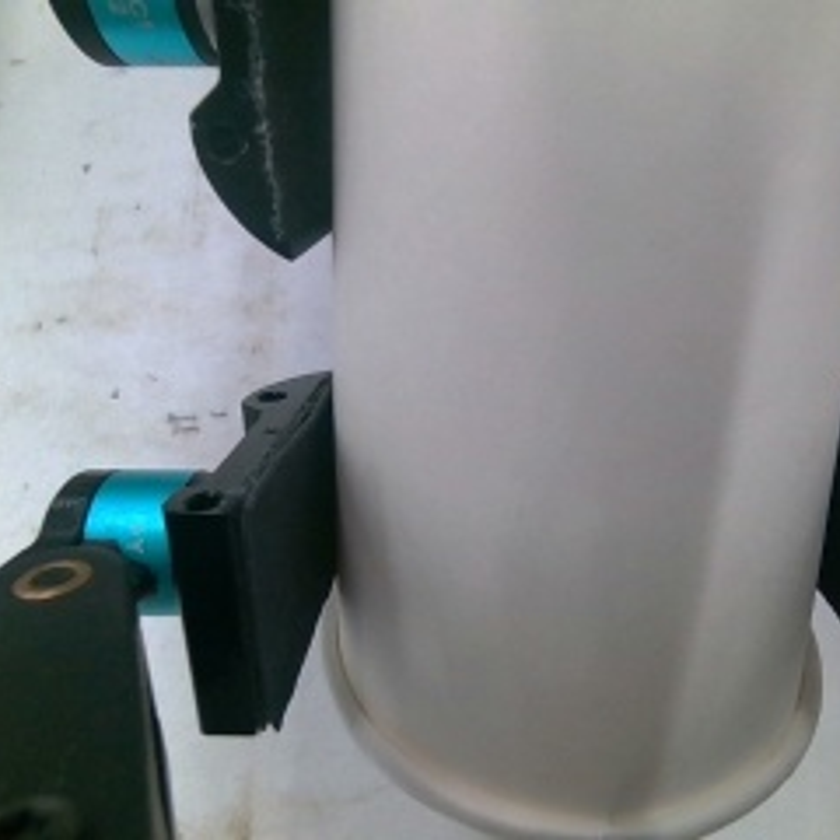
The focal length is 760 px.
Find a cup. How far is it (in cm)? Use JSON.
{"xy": [582, 351], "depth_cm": 6.2}
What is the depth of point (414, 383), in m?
0.067
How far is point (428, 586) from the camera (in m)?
0.072
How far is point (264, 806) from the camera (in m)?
0.173
